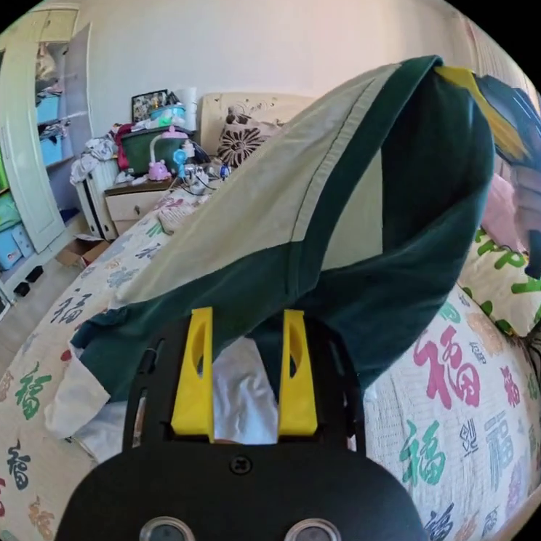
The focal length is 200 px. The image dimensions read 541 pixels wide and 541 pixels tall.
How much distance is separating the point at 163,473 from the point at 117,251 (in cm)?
71.9

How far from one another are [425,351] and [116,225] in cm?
184.3

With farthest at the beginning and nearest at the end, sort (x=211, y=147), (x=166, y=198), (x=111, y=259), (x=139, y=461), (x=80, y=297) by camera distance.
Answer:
(x=211, y=147), (x=166, y=198), (x=111, y=259), (x=80, y=297), (x=139, y=461)

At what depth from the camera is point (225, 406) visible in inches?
9.25

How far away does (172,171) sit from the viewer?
1.247 metres

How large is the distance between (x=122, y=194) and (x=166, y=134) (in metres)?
0.505

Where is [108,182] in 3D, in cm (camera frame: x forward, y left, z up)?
(122.2, 122.6, 75.1)

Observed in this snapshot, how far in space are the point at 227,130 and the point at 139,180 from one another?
691 mm

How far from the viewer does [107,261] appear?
511mm

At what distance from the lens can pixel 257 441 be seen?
0.201 metres

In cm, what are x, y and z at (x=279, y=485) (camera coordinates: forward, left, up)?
(3.3, -0.4, -5.3)

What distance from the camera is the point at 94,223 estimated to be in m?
1.325

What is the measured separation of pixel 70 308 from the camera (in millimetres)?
343

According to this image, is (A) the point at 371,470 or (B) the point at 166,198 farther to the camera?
(B) the point at 166,198

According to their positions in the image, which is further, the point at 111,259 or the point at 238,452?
the point at 111,259

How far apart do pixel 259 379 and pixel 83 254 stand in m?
1.673

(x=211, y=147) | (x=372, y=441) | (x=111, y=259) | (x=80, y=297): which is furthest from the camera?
(x=211, y=147)

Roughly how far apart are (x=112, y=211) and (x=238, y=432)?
1.642 metres

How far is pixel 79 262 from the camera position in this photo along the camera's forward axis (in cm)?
113.4

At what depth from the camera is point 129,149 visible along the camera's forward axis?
116.7 centimetres

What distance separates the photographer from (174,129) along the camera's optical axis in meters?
1.106

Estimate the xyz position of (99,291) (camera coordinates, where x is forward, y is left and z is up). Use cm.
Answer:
(40.2, 43.2, -3.6)

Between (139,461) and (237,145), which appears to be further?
(237,145)
